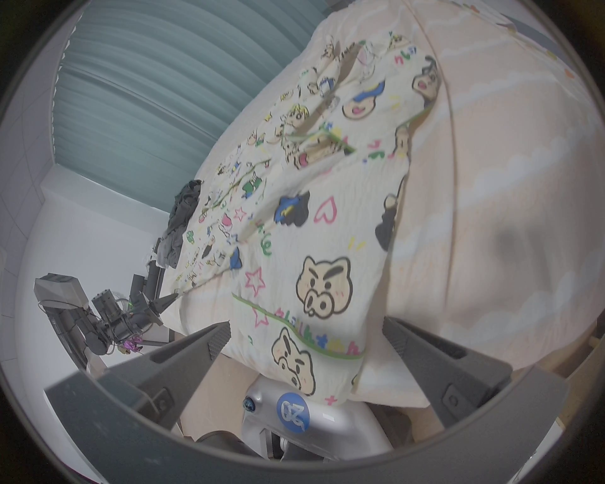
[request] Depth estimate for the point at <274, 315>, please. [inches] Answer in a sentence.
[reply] The depth is 5.4 inches.
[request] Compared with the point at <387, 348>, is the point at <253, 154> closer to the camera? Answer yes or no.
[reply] No.
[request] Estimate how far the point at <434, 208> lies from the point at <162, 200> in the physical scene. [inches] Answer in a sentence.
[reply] It's about 116.2 inches.
